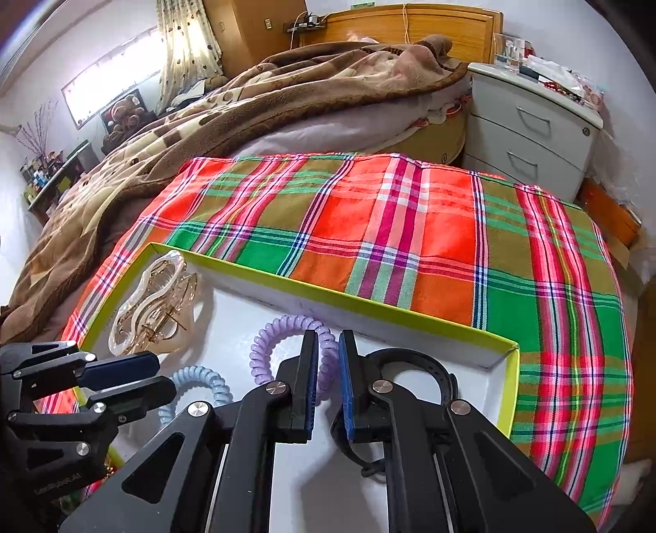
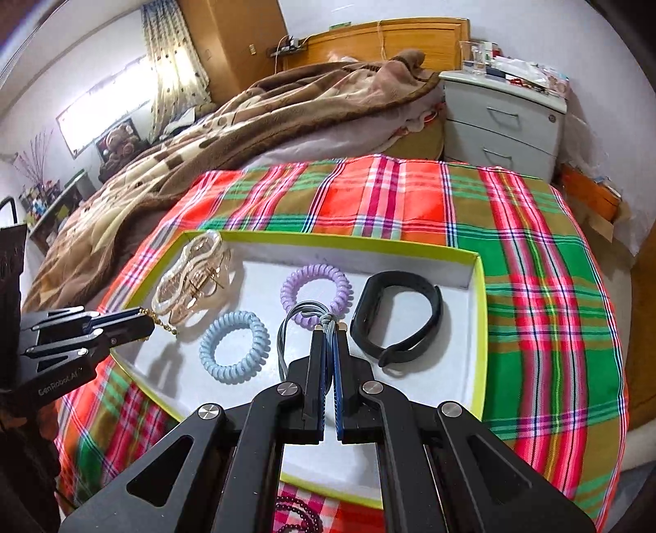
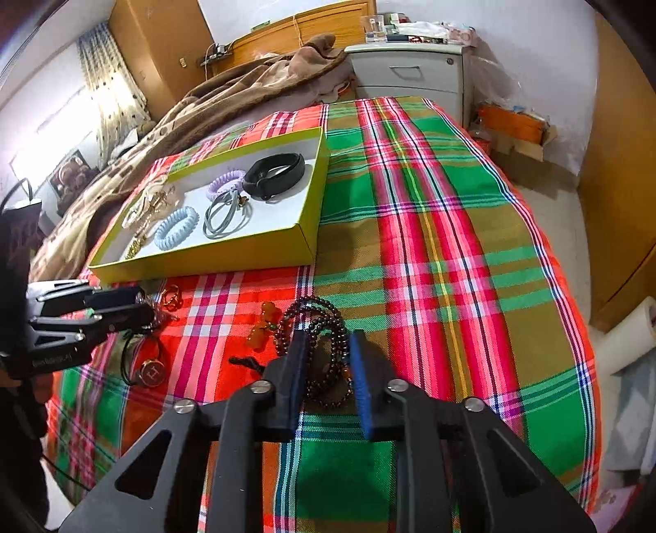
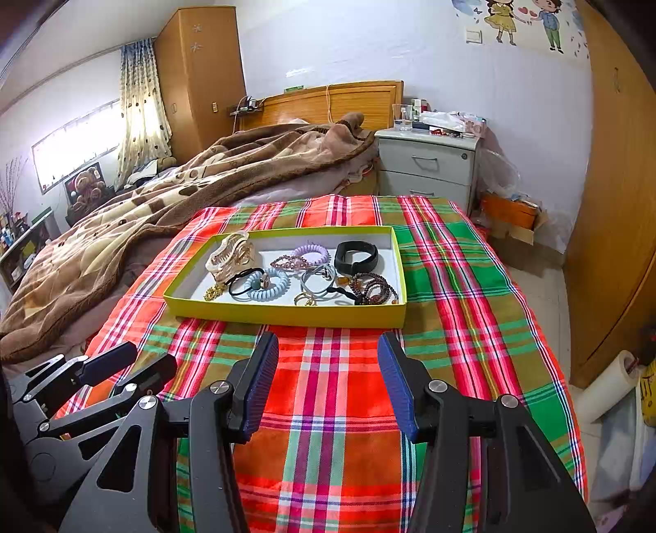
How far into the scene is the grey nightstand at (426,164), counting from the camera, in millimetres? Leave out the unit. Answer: 845
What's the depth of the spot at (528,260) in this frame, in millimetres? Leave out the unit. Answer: 1020
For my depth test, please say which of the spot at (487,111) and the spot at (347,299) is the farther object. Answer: spot at (487,111)
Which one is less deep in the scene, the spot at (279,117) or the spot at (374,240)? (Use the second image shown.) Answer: spot at (374,240)
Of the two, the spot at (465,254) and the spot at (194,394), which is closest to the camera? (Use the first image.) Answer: spot at (194,394)
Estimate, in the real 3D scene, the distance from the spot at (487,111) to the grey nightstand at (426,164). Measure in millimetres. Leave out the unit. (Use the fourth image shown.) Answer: 601
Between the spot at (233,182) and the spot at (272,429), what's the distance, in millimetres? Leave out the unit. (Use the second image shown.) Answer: 365
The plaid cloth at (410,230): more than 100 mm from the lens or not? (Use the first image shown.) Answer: yes
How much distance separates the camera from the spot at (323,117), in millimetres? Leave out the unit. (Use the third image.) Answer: 313
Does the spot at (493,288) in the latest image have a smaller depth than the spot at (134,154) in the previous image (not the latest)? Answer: yes
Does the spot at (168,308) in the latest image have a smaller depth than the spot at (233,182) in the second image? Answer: yes
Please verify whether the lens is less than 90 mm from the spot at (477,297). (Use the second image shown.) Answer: no
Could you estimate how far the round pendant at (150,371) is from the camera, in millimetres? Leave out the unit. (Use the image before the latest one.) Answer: 128
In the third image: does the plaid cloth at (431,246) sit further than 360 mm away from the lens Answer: no
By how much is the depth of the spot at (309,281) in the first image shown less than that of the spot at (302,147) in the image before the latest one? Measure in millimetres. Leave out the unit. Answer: 65
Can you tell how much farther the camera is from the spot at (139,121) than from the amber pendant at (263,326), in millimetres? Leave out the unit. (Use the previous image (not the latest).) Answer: 1488
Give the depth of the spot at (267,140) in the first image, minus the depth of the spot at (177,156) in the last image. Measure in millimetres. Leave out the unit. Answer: -1622
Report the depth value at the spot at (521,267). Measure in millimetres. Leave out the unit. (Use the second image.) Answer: 162
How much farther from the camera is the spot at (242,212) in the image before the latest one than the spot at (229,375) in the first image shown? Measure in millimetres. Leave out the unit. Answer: 75
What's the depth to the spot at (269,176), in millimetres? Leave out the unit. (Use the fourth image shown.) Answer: 711
